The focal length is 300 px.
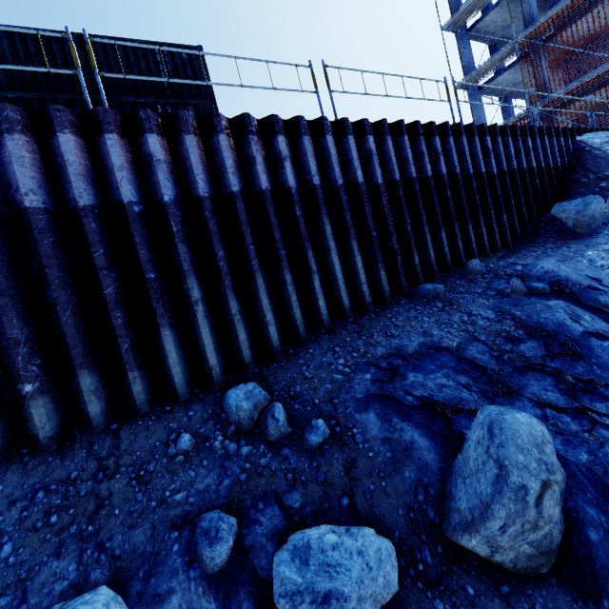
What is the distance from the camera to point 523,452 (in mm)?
2379

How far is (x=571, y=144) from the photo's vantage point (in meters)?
10.1

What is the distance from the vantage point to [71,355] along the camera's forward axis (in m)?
3.67

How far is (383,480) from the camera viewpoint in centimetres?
310

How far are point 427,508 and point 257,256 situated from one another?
12.6 feet

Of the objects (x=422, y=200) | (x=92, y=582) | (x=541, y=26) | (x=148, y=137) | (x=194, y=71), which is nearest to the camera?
(x=92, y=582)

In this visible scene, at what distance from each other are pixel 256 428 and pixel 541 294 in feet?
16.9

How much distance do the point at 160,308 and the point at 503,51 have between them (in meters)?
24.9

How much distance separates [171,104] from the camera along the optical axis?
25.9ft

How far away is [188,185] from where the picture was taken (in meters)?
4.49

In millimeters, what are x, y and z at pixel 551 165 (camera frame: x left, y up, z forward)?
(-7495, 4231, 9242)

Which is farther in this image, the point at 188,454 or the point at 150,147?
the point at 150,147

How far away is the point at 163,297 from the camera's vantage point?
4195 mm

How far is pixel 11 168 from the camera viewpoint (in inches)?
139

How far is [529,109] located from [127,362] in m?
24.1

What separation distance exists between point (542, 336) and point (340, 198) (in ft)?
12.8

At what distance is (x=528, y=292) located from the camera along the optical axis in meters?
5.30

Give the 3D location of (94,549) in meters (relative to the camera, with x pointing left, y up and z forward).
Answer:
(1.93, -2.25, 2.80)

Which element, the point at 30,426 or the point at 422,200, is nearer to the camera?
the point at 30,426

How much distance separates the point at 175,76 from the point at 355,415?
1099 centimetres

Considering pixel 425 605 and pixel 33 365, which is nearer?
pixel 425 605

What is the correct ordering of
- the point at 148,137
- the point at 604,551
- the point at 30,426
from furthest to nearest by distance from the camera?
1. the point at 148,137
2. the point at 30,426
3. the point at 604,551

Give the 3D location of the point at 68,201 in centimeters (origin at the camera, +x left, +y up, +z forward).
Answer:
(296, 129, 382)
